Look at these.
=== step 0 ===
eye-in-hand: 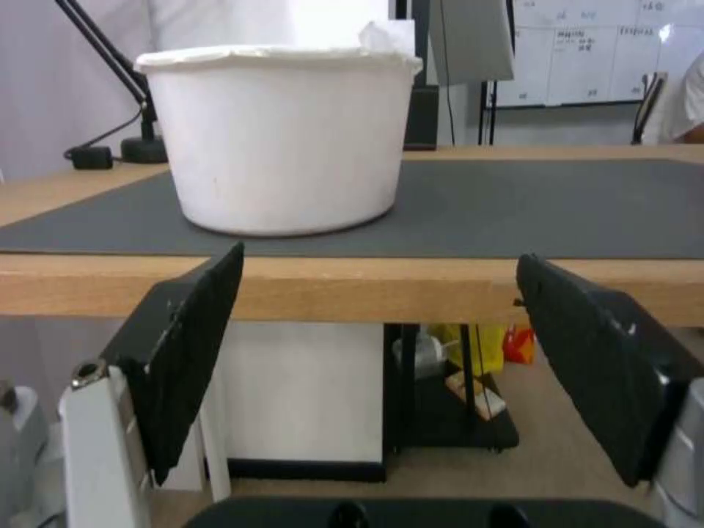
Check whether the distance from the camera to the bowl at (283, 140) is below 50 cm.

yes

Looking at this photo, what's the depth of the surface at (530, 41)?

264.6 cm

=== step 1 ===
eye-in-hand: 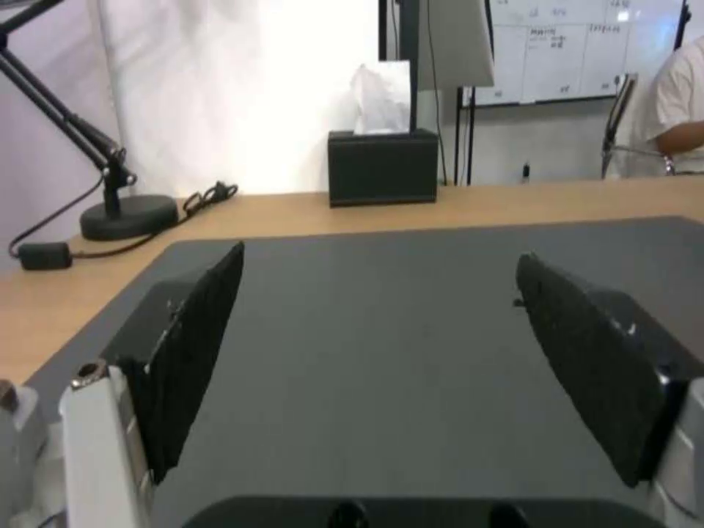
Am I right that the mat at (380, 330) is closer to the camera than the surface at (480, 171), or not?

yes

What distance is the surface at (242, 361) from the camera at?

30.8 cm

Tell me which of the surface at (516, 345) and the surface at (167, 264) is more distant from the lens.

the surface at (167, 264)

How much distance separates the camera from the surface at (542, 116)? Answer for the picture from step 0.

286.3 cm

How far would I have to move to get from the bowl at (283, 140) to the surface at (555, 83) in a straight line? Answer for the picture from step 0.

307.7 cm

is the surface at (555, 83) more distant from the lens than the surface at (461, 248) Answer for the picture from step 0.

yes

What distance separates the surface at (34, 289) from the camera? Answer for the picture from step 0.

24.9 cm

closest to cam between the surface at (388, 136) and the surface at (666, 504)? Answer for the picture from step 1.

the surface at (666, 504)

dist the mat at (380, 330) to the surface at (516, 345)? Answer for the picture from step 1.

12.1 cm

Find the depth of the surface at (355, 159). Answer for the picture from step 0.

28.1 cm

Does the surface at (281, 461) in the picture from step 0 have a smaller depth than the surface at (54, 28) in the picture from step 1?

no

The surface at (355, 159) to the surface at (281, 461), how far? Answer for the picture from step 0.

102.3 cm

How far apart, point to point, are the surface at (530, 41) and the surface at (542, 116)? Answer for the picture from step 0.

46.4 cm

